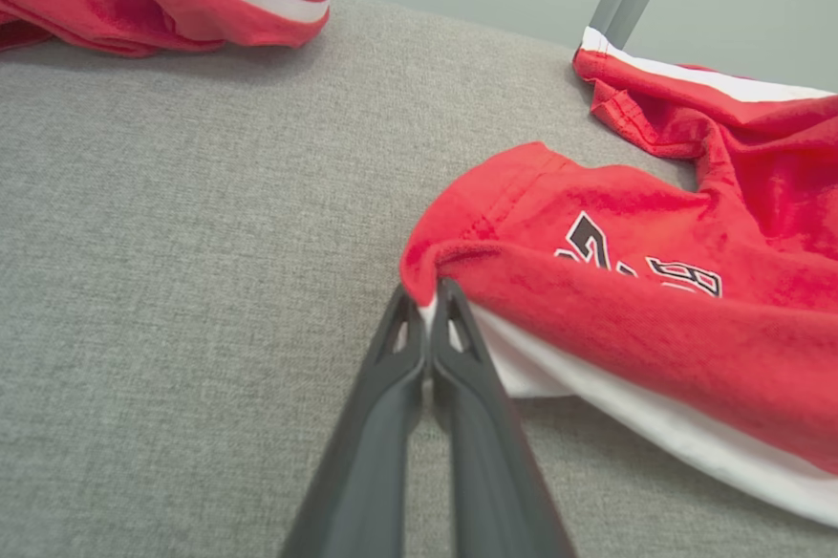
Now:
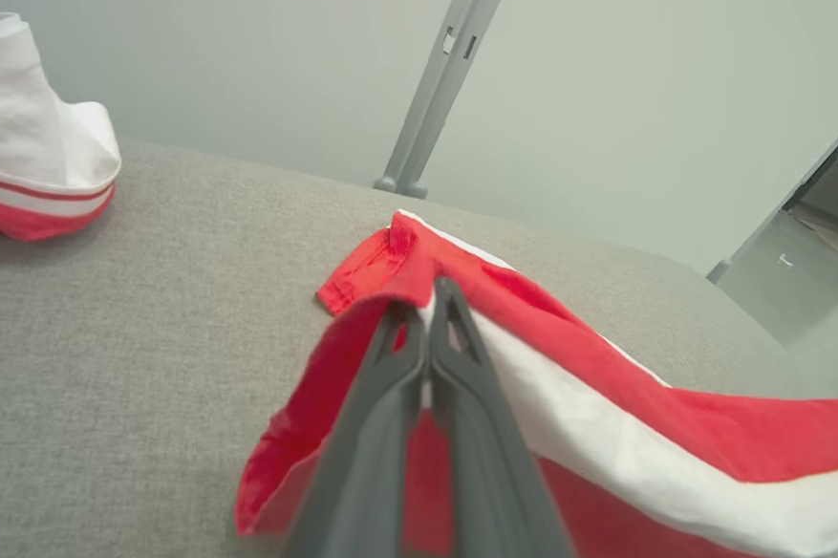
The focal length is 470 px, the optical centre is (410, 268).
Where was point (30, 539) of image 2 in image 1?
[277, 361]
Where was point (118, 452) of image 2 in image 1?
[365, 280]
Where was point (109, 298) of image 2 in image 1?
[334, 121]
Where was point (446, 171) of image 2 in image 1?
[649, 56]
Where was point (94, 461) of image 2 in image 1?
[339, 286]
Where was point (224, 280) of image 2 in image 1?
[452, 116]
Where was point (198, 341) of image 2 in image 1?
[435, 174]
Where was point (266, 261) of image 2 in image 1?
[494, 101]
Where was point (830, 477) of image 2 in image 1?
out of view
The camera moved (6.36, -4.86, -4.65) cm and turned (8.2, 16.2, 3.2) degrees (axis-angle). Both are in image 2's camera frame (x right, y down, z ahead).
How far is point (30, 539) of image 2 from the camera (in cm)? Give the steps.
In image 1: (277, 361)
Lens distortion: too large to triangulate
Depth by eye ≈ 16.0 cm
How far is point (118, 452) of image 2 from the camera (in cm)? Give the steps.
In image 1: (365, 280)
Lens distortion: small
Without the rotation = (365, 280) rotated by (-8.2, -16.2, -3.2) degrees = (224, 358)
Shift in x = 224 − 118 = 106 px
Pixels from centre = 224 − 410 = -186 px
Depth = (focal length × move right − pixels from centre × move ahead) / shift = (470 × 6.36 − (-186) × (-4.65)) / 106 = (2989.2 − 864.9) / 106 = 2124.3 / 106 = 20.0 cm
